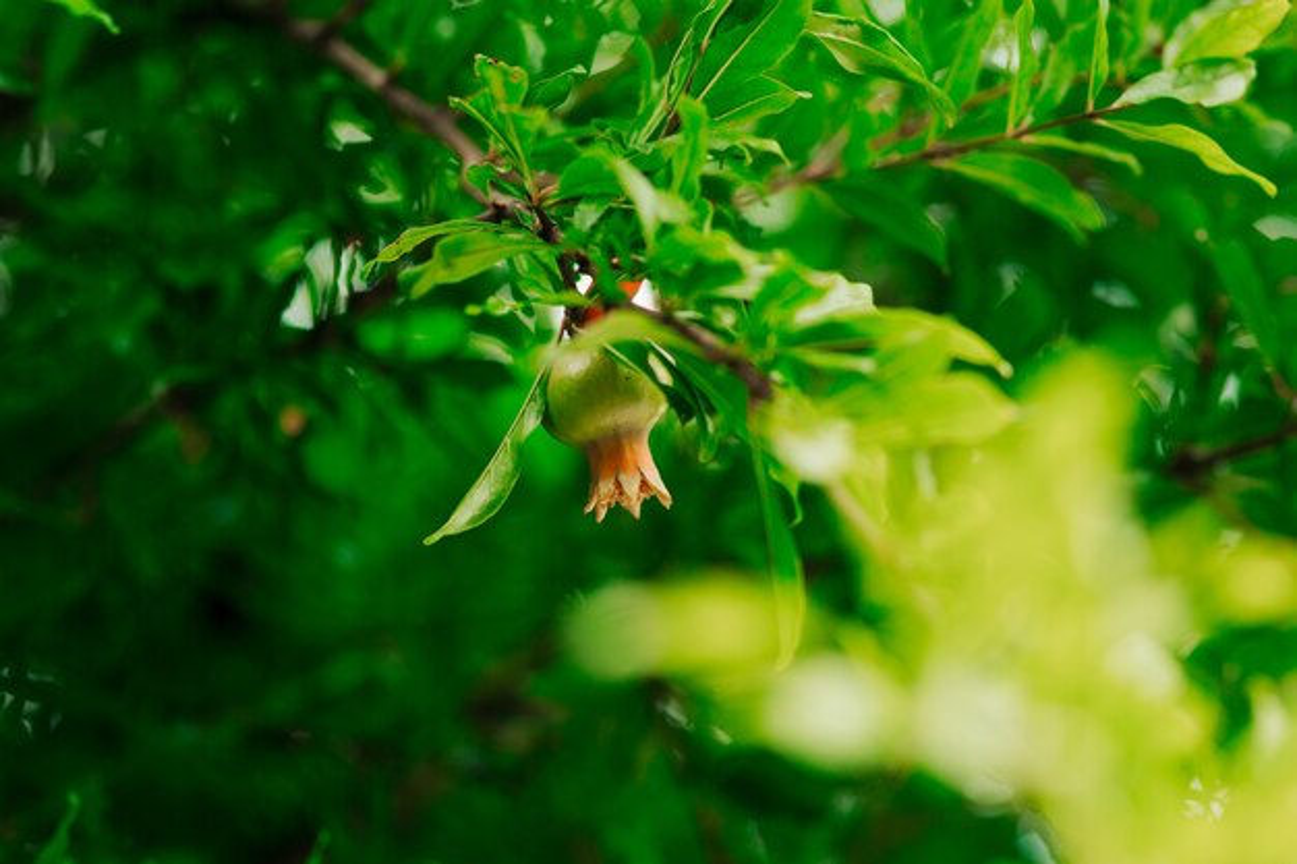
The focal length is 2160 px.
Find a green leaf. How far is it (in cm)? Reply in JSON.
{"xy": [782, 564], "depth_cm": 51.4}
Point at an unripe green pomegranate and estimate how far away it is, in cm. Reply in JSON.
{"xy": [608, 425], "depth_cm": 55.1}
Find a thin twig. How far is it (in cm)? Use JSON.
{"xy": [991, 139], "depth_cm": 60.7}
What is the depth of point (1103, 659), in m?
0.439
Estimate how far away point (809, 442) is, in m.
0.475
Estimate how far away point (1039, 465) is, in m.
0.431
